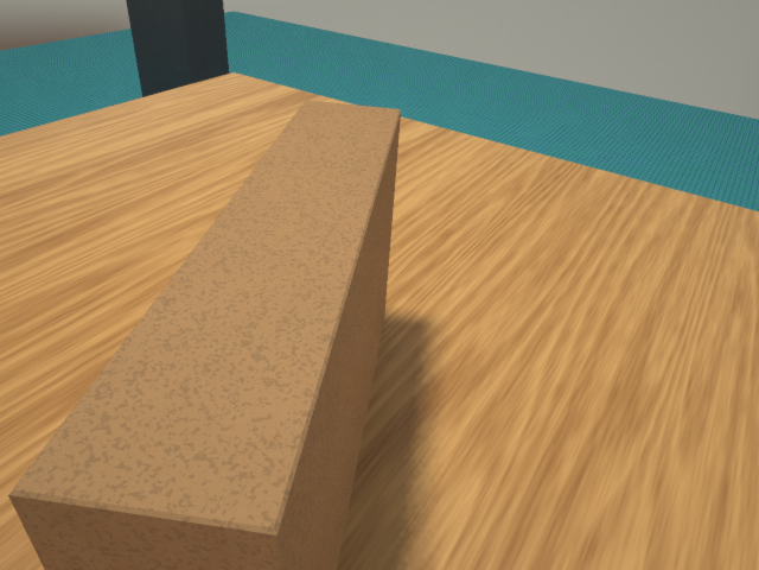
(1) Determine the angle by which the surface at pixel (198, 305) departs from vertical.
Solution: approximately 90 degrees
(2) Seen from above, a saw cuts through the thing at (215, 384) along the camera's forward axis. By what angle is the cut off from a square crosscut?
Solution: approximately 83 degrees
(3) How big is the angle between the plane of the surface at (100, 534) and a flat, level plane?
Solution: approximately 90 degrees
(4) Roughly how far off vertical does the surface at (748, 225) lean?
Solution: approximately 90 degrees
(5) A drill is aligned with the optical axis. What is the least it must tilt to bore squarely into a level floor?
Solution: approximately 55 degrees
